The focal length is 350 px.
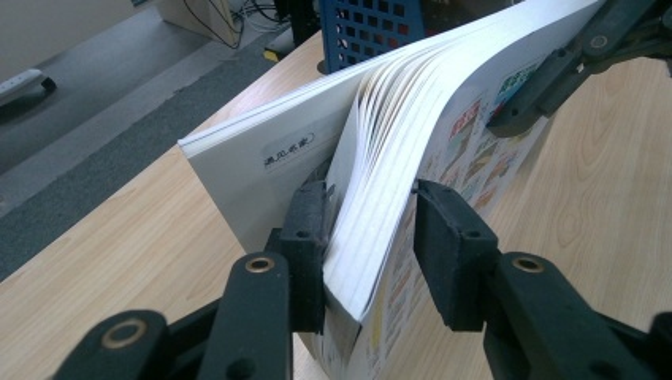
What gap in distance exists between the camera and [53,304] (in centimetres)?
34.0

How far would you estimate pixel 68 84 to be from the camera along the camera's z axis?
5.303 feet

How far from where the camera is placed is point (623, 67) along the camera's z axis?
0.507m

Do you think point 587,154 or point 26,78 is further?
point 26,78

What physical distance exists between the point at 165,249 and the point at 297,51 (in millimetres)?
388

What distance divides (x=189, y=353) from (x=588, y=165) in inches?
18.68

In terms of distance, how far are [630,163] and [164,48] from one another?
1964 millimetres

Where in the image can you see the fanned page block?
(389, 197)

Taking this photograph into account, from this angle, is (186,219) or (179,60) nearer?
(186,219)

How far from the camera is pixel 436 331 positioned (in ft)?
0.998

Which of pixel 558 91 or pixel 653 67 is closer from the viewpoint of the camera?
pixel 558 91

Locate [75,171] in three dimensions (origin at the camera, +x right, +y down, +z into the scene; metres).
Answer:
(-0.980, -0.069, 1.276)

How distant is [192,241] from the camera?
0.374 meters

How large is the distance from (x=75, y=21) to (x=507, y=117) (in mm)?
1530

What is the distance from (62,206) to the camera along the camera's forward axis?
46.53 inches

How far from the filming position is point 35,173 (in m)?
1.286

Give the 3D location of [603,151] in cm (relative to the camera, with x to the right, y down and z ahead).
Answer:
(32.3, -4.7, 41.5)

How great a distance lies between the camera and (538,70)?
0.461ft
